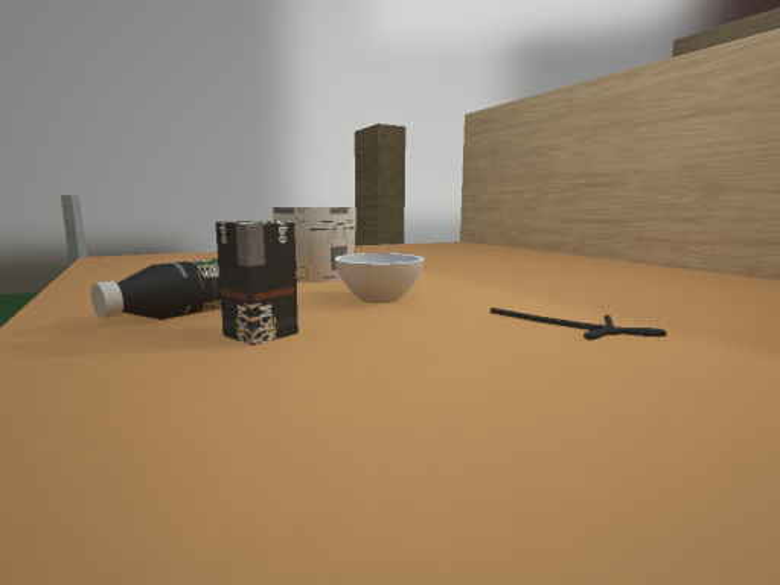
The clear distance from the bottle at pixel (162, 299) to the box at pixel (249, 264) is 6.7 centimeters.
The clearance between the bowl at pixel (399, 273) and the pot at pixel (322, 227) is 7.5 centimeters.
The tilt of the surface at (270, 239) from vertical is 0 degrees.
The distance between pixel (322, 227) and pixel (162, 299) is 24.6 centimeters.
